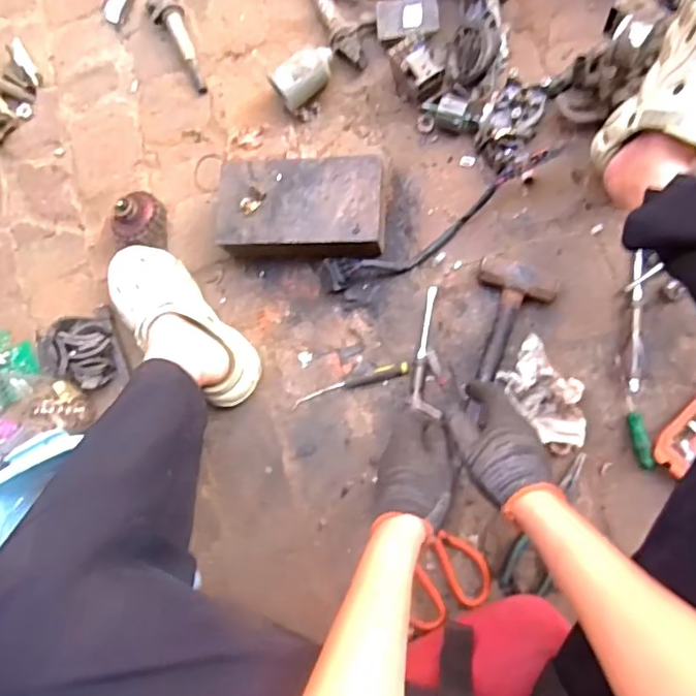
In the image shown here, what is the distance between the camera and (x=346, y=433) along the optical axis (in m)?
0.801

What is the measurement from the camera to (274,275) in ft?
2.744

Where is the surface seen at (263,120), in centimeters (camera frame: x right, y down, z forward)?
(-12.3, -33.3, 85.3)

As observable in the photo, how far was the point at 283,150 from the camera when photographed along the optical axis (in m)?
0.851

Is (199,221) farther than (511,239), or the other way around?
(199,221)

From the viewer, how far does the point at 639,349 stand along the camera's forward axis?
72.8cm

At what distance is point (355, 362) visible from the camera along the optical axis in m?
0.810

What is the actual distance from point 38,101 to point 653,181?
34.74 inches

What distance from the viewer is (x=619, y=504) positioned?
2.365ft

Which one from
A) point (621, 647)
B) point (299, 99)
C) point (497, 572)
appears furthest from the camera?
point (299, 99)

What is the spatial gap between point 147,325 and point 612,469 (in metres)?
0.616

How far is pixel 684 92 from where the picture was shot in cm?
58.1

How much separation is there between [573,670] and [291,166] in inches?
25.58

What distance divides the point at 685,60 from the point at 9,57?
93.6 centimetres

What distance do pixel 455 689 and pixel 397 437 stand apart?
21.6 centimetres

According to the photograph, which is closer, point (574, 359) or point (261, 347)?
point (574, 359)

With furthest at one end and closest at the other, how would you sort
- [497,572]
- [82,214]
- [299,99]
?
[82,214]
[299,99]
[497,572]

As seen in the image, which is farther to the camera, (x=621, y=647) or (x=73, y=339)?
(x=73, y=339)

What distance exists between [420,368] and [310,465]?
0.663 feet

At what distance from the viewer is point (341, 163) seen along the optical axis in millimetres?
775

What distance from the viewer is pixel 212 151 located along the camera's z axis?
0.866 meters

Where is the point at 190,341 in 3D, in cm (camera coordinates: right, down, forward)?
(-20.4, -0.9, 75.5)

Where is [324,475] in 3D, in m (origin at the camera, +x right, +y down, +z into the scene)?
(-0.032, 0.175, 0.798)
